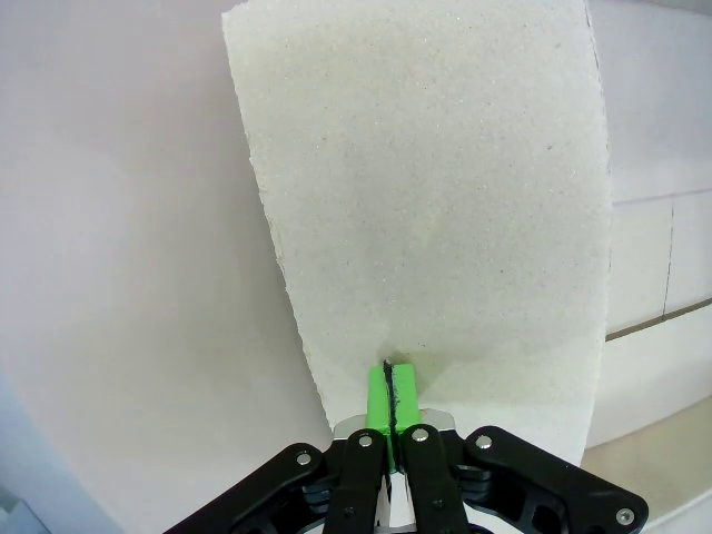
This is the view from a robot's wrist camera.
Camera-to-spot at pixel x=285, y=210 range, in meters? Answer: The distance from the camera to the spot at pixel x=285, y=210 is 0.132 m.
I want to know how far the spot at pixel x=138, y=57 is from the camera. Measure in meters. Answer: The camera is separated from the spot at pixel x=138, y=57 by 0.188 m.
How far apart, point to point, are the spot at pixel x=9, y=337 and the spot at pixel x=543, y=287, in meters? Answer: The estimated distance from the spot at pixel x=543, y=287 to the spot at pixel x=9, y=337 is 0.411 m.
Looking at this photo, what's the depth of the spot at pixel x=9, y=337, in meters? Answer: The camera is separated from the spot at pixel x=9, y=337 by 0.270 m.
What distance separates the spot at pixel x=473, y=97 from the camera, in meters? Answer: The estimated depth of the spot at pixel x=473, y=97 from the camera is 0.108 m.
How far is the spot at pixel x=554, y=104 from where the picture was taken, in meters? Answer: The estimated depth of the spot at pixel x=554, y=104 from the camera is 0.104 m.
